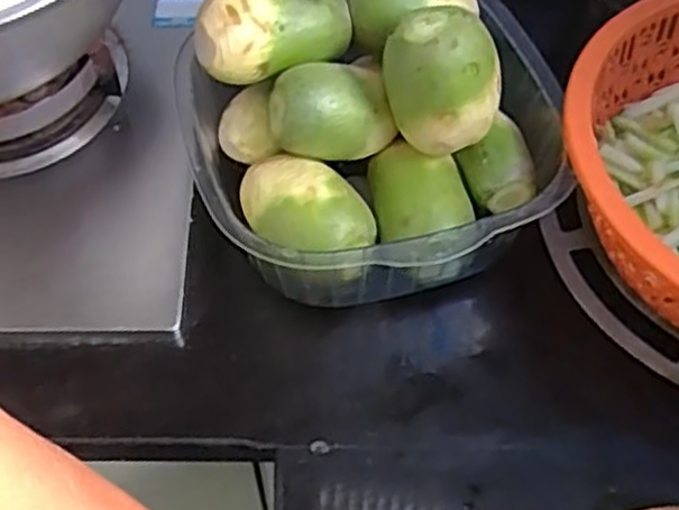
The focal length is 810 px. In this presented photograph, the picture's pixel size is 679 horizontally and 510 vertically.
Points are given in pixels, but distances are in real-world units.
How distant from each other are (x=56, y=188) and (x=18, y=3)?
0.211 metres

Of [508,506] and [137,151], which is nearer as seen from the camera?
[508,506]

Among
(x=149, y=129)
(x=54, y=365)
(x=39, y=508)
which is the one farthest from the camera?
(x=149, y=129)

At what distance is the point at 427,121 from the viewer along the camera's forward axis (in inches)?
20.68

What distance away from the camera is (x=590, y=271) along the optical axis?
1.965ft

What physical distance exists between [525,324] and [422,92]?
184 millimetres

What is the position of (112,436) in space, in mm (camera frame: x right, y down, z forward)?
(-149, 119, 522)

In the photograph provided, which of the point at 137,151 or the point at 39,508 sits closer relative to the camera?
the point at 39,508

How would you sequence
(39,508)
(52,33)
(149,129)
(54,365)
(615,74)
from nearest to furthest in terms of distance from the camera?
(39,508) → (52,33) → (54,365) → (615,74) → (149,129)

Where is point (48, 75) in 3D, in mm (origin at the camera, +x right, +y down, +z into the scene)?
(-203, -125, 553)

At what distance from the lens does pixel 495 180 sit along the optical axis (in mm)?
555

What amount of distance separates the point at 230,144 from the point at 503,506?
0.313 meters

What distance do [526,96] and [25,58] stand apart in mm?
345

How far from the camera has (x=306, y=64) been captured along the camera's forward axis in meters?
0.553

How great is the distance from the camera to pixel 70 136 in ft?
2.094

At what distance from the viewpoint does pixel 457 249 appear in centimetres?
49.1

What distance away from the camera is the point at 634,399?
1.795 ft

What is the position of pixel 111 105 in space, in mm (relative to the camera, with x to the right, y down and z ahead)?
(-188, -124, 655)

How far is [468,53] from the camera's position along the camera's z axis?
0.508 meters

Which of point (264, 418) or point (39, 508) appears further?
point (264, 418)

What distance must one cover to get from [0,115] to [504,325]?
1.313ft

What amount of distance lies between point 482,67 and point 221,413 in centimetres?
27.7

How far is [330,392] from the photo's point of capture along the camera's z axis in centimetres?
54.3
